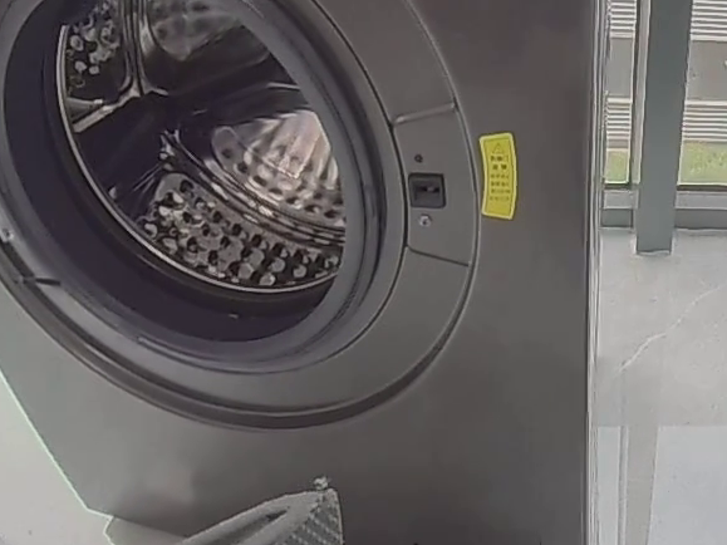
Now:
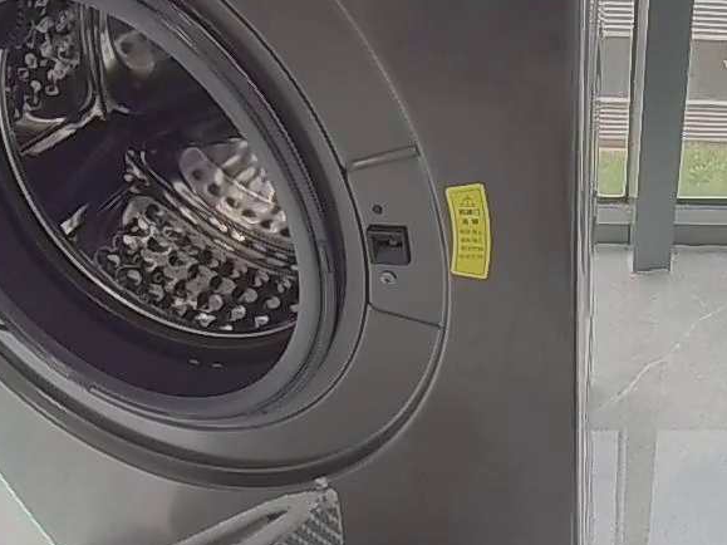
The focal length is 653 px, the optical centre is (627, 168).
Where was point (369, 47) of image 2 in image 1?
[418, 16]
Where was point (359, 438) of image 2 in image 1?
[389, 377]
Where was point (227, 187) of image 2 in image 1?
[256, 166]
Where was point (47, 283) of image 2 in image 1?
[97, 242]
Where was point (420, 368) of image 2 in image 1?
[449, 305]
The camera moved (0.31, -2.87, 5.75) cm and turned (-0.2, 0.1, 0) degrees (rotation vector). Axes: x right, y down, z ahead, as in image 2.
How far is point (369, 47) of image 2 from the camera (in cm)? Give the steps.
Match in image 1: (418, 16)
Lens distortion: too large to triangulate
Estimated depth ≈ 28.1 cm
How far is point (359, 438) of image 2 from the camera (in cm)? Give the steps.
Match in image 1: (389, 377)
Lens distortion: too large to triangulate
Estimated depth ≈ 40.5 cm
